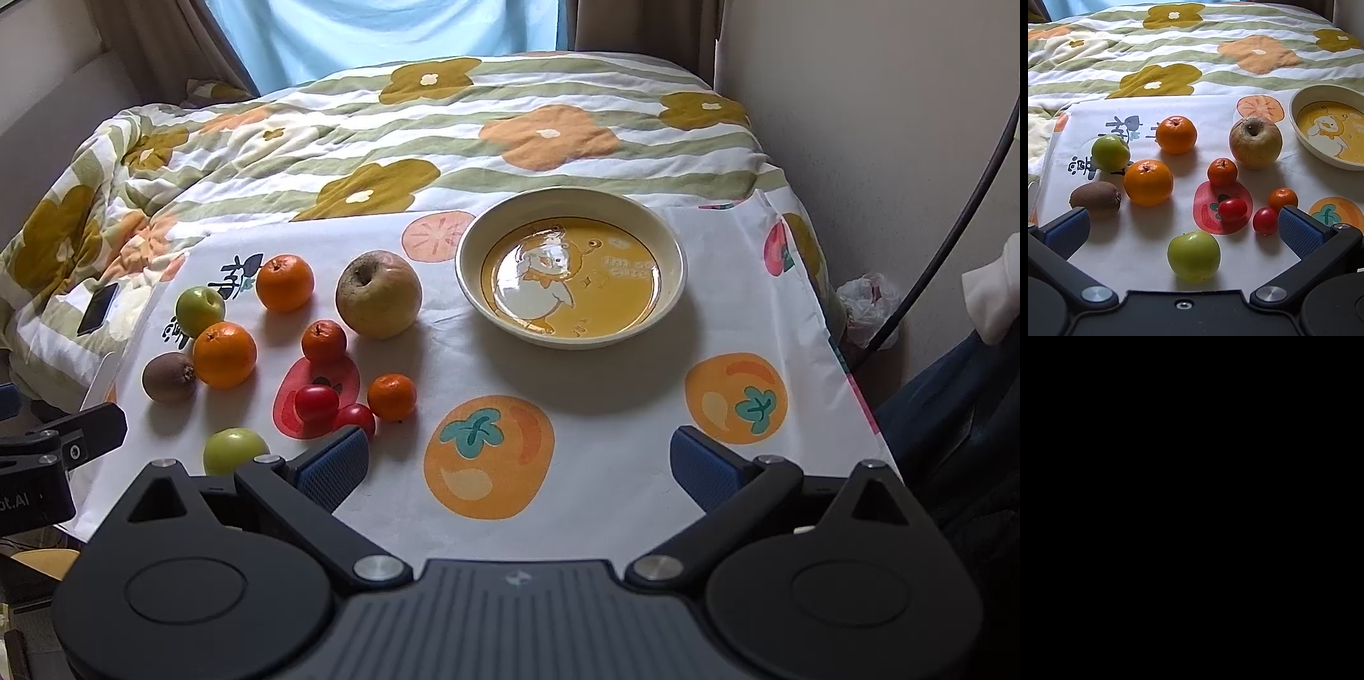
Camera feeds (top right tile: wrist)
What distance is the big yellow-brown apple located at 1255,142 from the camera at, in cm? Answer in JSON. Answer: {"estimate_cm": 37}
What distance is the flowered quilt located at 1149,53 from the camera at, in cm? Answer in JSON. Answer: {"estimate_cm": 104}
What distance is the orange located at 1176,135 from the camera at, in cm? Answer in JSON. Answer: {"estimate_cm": 41}
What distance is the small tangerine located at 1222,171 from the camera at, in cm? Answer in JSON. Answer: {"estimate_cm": 37}
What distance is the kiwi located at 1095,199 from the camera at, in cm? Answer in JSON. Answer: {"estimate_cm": 34}
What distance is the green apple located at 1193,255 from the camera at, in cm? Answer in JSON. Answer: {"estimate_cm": 27}
